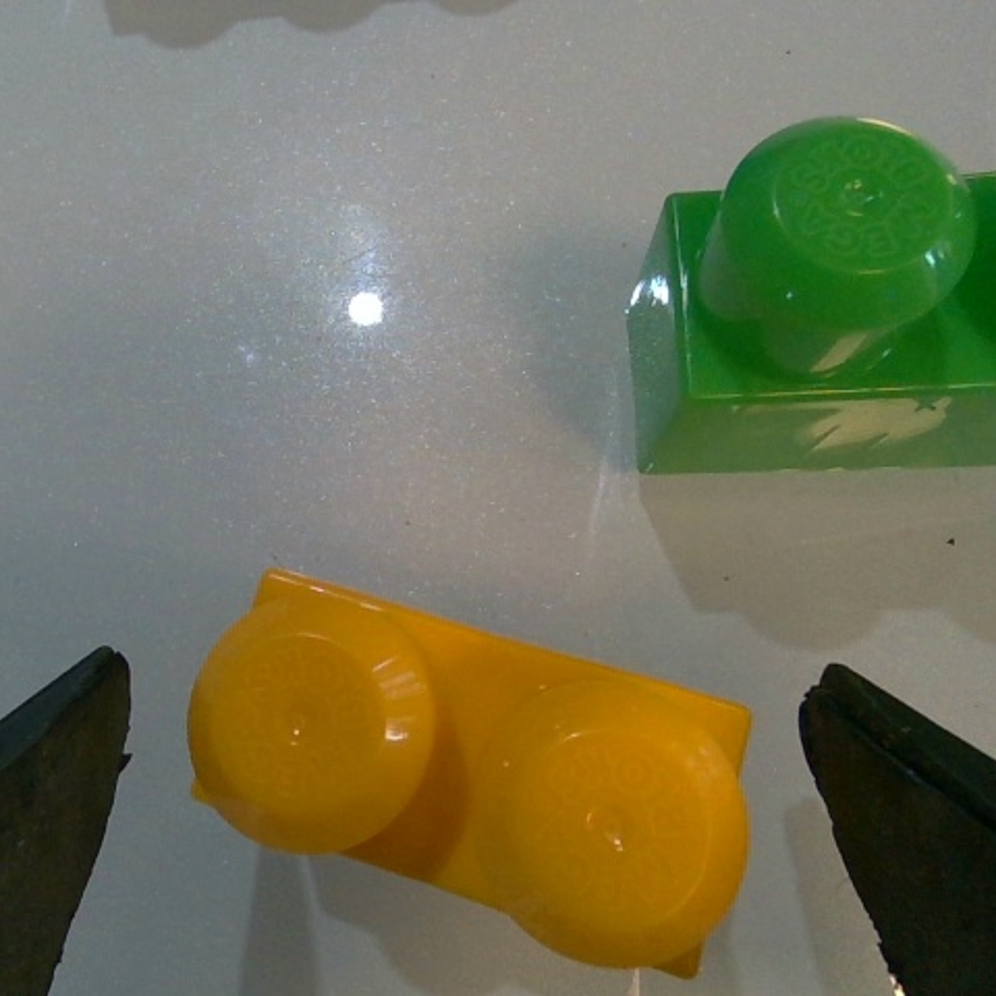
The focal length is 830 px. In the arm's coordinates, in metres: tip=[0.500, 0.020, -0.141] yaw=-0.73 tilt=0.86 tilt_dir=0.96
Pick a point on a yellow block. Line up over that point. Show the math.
Yellow block: at (443, 758)
Going straight down, the gripper lands at: (460, 683)
Gap right in the image ≈ -0.002 m
Gap up in the image ≈ -0.008 m
Image right, in the arm's axes = (cos(yaw), sin(yaw)) = (cos(-0.73), sin(-0.73)) = (0.745, -0.667)
Image up, in the arm's axes = (-sin(yaw), cos(yaw)) = (0.667, 0.745)
Move = gap right × image right + gap up × image up = -0.002 × (0.745, -0.667) + (-0.008) × (0.667, 0.745) = (-0.007, -0.005) m
Target = tip + move = (0.500, 0.020) + (-0.007, -0.005) = (0.493, 0.015) m
Distance to move = √((-0.007)² + (-0.005)²) = 0.009 m
Lined up before moving (within 0.02 m)? 0.009 < 0.02, so yes
